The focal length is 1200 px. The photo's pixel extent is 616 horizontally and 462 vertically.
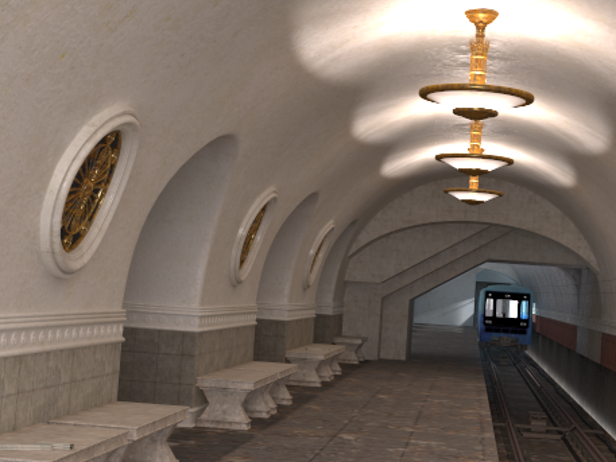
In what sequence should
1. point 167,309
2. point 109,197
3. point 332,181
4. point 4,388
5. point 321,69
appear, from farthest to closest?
point 332,181, point 167,309, point 321,69, point 109,197, point 4,388

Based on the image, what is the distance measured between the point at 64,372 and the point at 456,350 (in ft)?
83.9

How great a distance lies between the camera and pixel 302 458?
10.6 m

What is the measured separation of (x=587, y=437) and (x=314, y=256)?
19.1 feet

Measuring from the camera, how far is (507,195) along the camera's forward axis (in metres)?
24.5

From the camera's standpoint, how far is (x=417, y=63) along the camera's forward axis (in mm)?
12450

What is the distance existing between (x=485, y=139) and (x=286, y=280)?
12.6ft

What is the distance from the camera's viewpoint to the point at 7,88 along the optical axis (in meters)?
6.39

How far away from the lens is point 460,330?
53.2 m

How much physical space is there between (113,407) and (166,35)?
299 cm

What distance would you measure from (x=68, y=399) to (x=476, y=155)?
7426 mm

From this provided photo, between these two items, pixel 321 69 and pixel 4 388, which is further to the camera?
pixel 321 69

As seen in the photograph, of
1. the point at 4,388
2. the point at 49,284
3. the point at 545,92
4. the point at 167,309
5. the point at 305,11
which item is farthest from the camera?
the point at 545,92

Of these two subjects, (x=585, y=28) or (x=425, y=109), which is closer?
(x=585, y=28)

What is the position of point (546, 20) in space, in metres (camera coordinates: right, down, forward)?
(2.08, -1.84, 10.29)

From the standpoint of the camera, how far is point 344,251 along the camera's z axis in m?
24.1

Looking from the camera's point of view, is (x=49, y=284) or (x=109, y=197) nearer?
(x=49, y=284)

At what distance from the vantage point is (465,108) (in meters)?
10.2

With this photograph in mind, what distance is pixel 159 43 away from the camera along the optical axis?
783cm

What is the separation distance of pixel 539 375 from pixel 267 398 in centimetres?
2862

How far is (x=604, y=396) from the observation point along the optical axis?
24596mm

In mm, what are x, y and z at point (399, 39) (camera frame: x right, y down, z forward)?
(863, -1800, 11182)

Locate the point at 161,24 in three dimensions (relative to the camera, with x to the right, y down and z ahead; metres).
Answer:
(-0.92, -1.30, 7.59)
